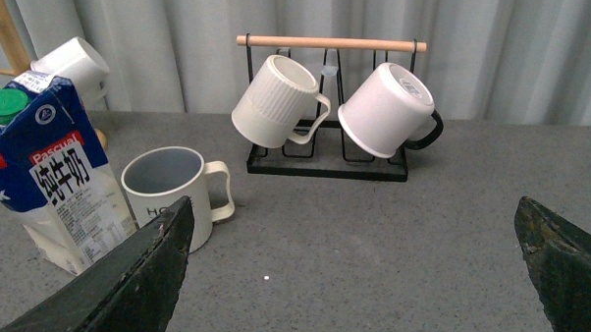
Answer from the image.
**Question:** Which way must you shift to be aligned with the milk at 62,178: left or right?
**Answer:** left

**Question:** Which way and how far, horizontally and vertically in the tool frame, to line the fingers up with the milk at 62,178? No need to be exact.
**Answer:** 22 centimeters to the left, then 13 centimeters down

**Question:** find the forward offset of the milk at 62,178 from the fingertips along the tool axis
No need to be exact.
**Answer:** 18 centimeters

